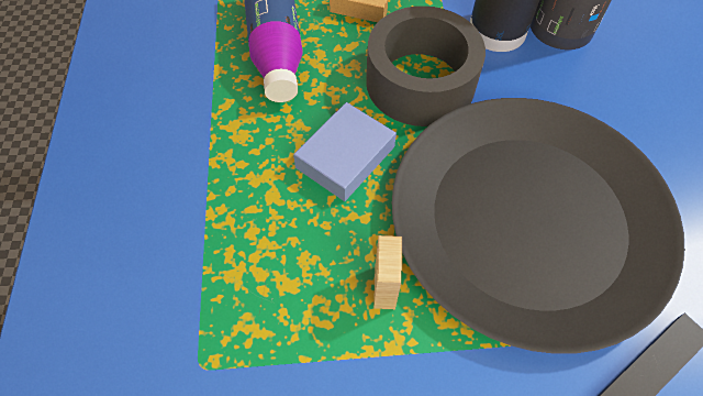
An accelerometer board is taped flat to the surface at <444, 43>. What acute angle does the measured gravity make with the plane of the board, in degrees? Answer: 0
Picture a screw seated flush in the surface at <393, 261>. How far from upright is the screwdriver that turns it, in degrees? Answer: 0
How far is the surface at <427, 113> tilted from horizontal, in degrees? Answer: 90
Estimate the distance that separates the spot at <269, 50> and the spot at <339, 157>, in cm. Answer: 12
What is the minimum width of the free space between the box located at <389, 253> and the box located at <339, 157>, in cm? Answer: 6
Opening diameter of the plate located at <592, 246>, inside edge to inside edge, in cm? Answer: 23
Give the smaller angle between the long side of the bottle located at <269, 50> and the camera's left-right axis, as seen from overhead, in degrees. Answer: 81
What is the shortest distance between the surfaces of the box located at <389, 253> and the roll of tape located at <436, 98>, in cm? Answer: 14
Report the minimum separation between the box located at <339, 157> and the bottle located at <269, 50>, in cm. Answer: 4
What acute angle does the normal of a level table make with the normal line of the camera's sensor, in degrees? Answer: 30
